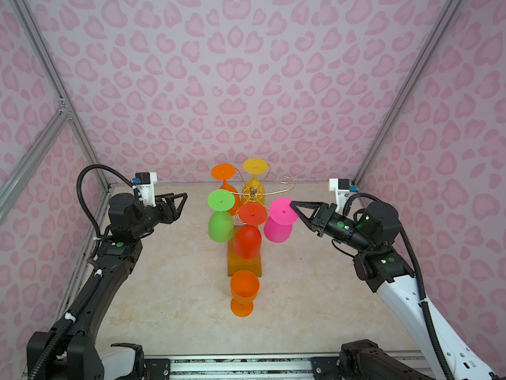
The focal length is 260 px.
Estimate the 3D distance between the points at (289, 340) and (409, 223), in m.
0.602
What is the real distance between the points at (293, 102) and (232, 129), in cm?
25.1
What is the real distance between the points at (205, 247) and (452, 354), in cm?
73.7
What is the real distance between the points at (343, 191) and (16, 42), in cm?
96.3
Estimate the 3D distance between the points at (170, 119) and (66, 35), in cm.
39.6
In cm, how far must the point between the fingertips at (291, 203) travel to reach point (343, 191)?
12.4
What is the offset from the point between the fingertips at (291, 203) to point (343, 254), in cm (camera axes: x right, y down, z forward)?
10.1, 11.8, -6.4
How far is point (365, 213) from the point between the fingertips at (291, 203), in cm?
17.8
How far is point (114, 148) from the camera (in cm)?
110.5
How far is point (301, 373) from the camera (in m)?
0.758
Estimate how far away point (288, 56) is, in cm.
85.8
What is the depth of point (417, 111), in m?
0.898
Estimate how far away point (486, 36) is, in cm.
66.5
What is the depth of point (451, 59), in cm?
76.4
